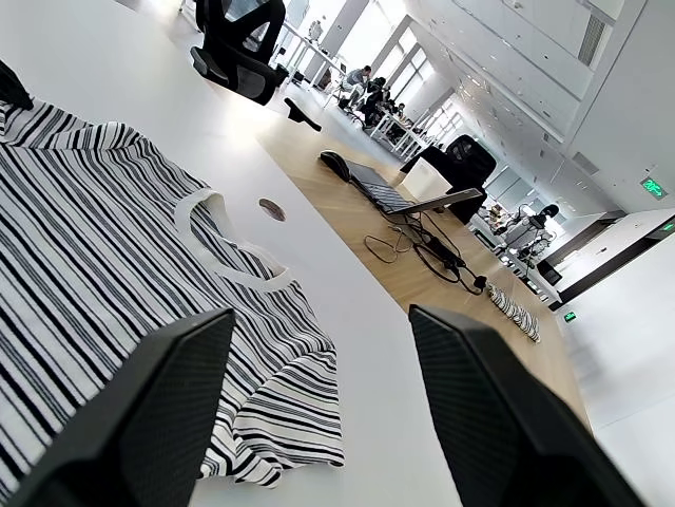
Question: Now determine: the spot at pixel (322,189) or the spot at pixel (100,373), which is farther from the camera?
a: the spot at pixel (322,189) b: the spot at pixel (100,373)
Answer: a

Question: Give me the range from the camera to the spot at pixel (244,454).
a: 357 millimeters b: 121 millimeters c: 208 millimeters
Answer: c

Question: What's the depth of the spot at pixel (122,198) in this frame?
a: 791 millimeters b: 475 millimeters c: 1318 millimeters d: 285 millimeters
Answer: d

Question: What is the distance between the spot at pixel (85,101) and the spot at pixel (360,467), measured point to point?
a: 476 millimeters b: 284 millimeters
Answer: a

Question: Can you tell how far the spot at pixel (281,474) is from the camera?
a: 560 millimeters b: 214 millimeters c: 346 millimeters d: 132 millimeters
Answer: b

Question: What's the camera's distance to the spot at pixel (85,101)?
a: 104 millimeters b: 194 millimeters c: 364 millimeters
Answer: c

